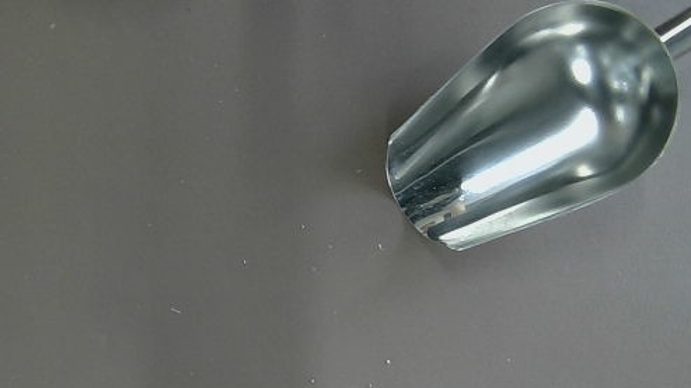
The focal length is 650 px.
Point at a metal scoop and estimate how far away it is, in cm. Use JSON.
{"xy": [558, 115], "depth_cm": 32.7}
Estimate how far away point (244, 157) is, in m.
0.36
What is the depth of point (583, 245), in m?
0.35
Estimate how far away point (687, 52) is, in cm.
32.4
